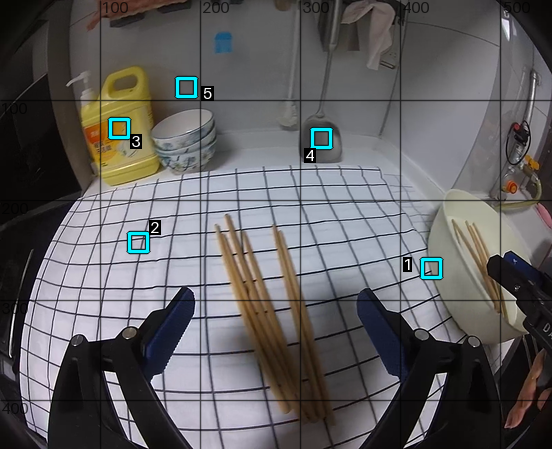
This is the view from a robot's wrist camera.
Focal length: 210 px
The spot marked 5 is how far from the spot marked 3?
152 mm
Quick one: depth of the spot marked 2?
251 mm
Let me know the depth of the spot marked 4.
375 mm
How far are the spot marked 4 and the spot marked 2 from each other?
362 mm
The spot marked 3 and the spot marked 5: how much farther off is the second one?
58 mm
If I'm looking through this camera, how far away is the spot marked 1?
244 mm
